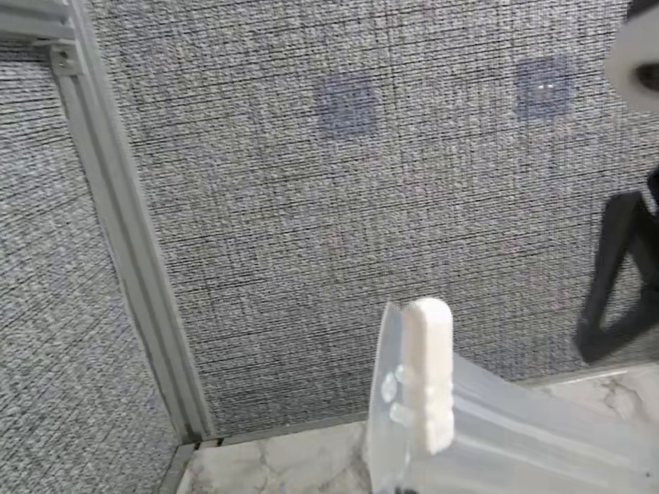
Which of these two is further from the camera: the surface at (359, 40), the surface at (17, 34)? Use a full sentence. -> Ranking the surface at (359, 40) and the surface at (17, 34) by depth, the farther comes out as the surface at (359, 40).
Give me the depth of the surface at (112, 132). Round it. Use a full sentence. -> The camera sees the surface at (112, 132) at a depth of 21 inches.
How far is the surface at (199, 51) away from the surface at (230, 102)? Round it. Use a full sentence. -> The distance from the surface at (199, 51) to the surface at (230, 102) is 2 inches.
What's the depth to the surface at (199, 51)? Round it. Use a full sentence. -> The distance between the lens and the surface at (199, 51) is 20 inches.
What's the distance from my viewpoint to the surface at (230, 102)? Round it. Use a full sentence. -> The range from the camera to the surface at (230, 102) is 21 inches.
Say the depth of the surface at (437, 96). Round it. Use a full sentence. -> From the lens, the surface at (437, 96) is about 21 inches away.
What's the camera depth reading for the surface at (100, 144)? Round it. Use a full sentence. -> From where the picture was taken, the surface at (100, 144) is about 21 inches away.
